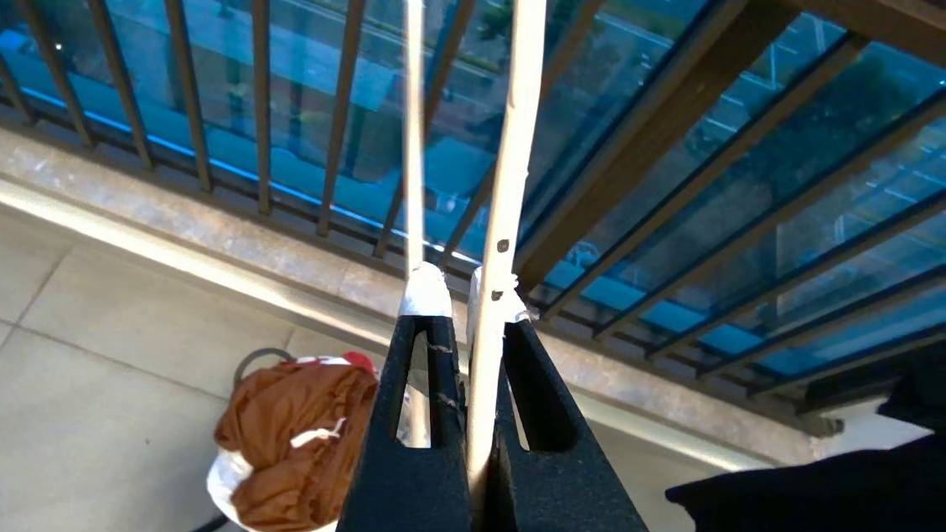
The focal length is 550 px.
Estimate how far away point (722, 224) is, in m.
0.845
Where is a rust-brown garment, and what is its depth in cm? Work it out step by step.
Position in the image: (292, 399)
Opposite edges: (261, 531), (309, 364)
Size in pixels = sqrt((309 - 261)^2 + (531 - 364)^2) = 174 px
Physical size ≈ 28.6 cm
Distance from the camera = focal length * physical size / size in pixels = 550 * 28.6 / 174 = 90.4 cm
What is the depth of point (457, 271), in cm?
115.7
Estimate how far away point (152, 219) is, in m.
1.131
